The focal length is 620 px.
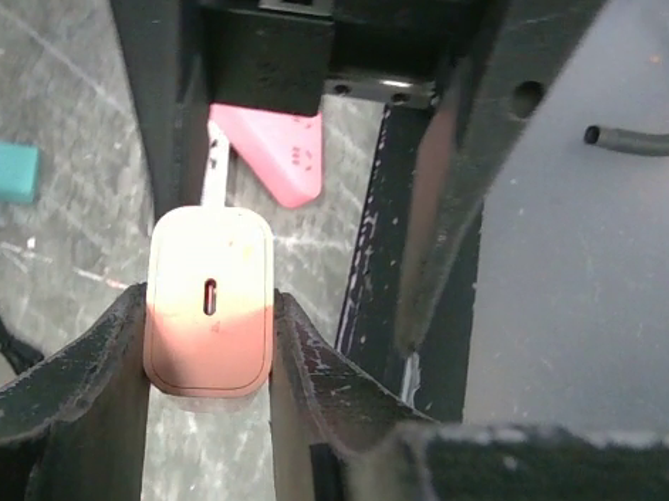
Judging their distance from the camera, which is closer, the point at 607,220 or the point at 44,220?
the point at 44,220

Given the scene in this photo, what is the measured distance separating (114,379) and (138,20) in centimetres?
9.6

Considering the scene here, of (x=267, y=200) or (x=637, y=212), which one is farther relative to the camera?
(x=637, y=212)

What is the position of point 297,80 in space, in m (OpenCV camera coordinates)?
(-0.012, -0.055, 0.198)

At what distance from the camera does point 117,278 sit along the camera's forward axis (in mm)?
461

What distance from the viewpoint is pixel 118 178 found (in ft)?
1.602

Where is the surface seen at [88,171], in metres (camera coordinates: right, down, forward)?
(-0.203, -0.065, 0.481)

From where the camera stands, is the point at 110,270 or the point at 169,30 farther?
the point at 110,270

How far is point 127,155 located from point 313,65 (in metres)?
0.352

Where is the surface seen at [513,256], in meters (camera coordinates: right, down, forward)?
(0.166, 0.005, 0.613)

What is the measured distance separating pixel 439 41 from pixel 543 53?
5.5cm

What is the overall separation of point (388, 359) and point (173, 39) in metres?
0.415

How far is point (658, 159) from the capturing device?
0.739 metres

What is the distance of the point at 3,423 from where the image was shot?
6.5 centimetres

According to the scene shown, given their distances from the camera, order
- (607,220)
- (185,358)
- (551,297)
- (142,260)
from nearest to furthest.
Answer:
(185,358) → (142,260) → (551,297) → (607,220)

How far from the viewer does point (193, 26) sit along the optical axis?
15.8 cm

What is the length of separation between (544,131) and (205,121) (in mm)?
573

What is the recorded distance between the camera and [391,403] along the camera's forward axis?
0.084m

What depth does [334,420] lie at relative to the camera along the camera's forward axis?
7.5 centimetres

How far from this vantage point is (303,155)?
1.713 ft

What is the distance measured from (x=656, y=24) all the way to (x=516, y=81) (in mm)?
809

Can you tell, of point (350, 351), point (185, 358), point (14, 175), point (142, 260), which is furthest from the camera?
point (350, 351)

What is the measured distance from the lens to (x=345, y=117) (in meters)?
0.598
